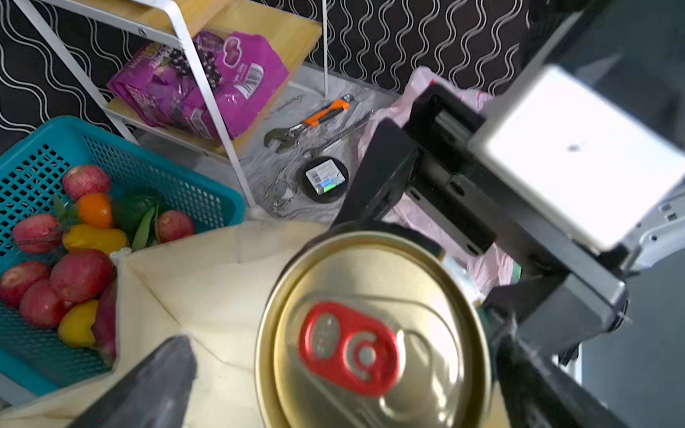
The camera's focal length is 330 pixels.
Looking through the camera, the surface at (541, 248) is about 0.128 m away.
The z-distance from the camera to the surface at (340, 63) is 0.754 m.
Between the surface at (626, 270) and the surface at (4, 156), the one that comes first in depth is the surface at (626, 270).
The depth of the surface at (313, 137) is 0.638 m.
The straight-line distance between the surface at (313, 137) and the surface at (340, 63) is 0.230 m.
The depth of the surface at (78, 111) is 0.540 m.
The distance between the lens and the surface at (72, 299) is 0.429 m.
